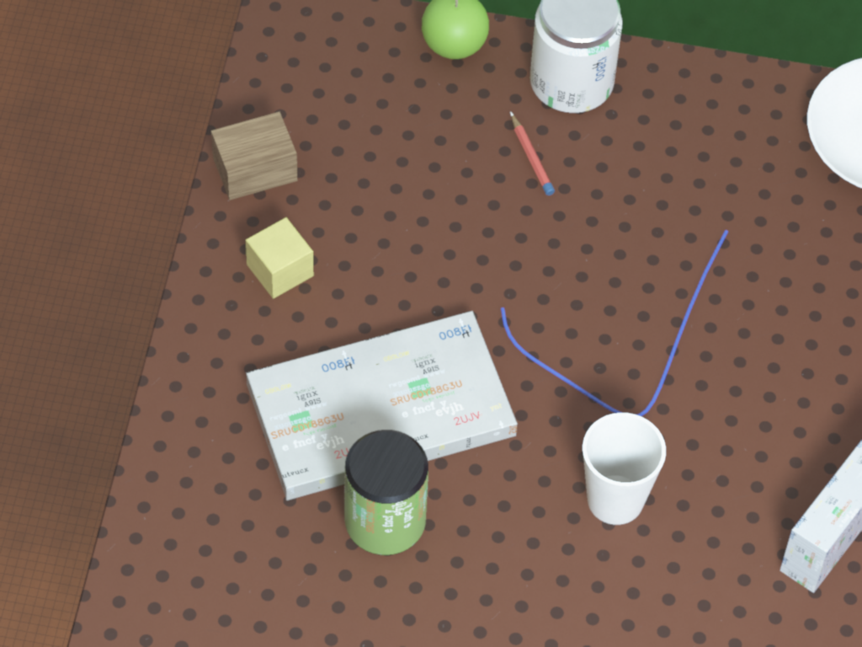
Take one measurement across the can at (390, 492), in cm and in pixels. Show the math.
True size ≈ 7.1 cm
Opposite edges: (345, 491), (426, 493)
Apparent size = √((426 − 345)² + (493 − 491)²) = 81 px
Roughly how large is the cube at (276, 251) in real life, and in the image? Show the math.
True size ≈ 6.1 cm
Opposite edges: (264, 230), (295, 285)
Apparent size = √((295 − 264)² + (285 − 230)²) = 63 px
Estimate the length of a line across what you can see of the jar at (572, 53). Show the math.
True size ≈ 8.2 cm
Opposite edges: (533, 50), (617, 58)
Apparent size = √((617 − 533)² + (58 − 50)²) = 84 px
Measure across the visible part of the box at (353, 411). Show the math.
True size ≈ 22.4 cm
Opposite edges: (265, 436), (496, 371)
Apparent size = √((496 − 265)² + (436 − 371)²) = 240 px
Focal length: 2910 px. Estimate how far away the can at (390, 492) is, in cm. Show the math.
Distance from the camera = focal length × true size / apparent size = 2910 × 7.1 / 81 = 255.1 cm
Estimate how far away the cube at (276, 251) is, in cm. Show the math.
Distance from the camera = focal length × true size / apparent size = 2910 × 6.1 / 63 = 281.8 cm
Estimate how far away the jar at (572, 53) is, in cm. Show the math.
Distance from the camera = focal length × true size / apparent size = 2910 × 8.2 / 84 = 284.1 cm
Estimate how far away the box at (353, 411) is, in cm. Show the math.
Distance from the camera = focal length × true size / apparent size = 2910 × 22.4 / 240 = 271.6 cm
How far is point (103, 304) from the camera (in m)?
3.865
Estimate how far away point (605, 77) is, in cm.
286.3
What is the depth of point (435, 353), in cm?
272.5
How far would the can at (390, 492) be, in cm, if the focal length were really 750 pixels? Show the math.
Distance from the camera = focal length × true size / apparent size = 750 × 7.1 / 81 = 65.7 cm
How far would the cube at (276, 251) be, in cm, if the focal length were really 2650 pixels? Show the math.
Distance from the camera = focal length × true size / apparent size = 2650 × 6.1 / 63 = 256.6 cm
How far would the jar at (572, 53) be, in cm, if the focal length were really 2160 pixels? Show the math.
Distance from the camera = focal length × true size / apparent size = 2160 × 8.2 / 84 = 210.9 cm
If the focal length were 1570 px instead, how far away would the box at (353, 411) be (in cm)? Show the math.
Distance from the camera = focal length × true size / apparent size = 1570 × 22.4 / 240 = 146.5 cm
